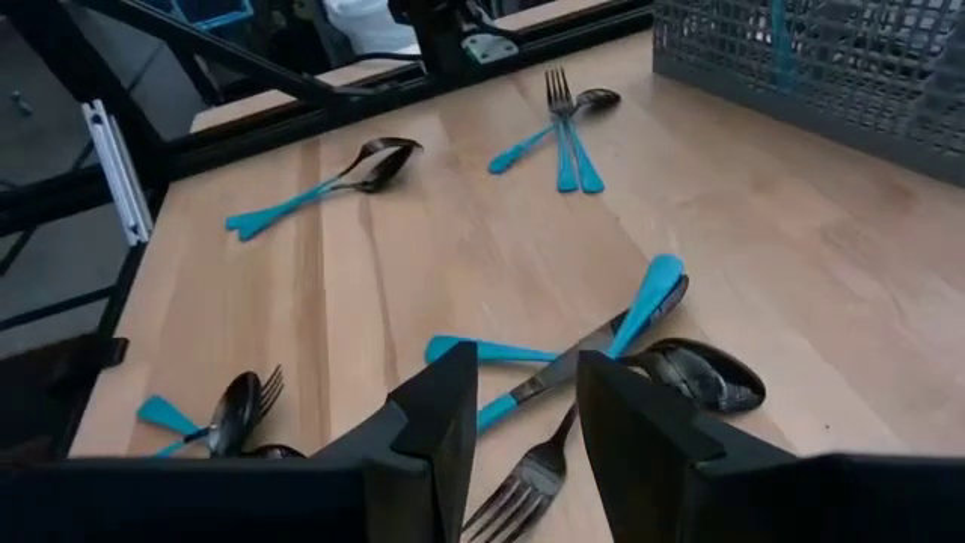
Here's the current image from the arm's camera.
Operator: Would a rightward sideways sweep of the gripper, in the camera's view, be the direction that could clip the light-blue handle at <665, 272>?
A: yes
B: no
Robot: A
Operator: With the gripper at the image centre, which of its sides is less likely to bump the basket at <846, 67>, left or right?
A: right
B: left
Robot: B
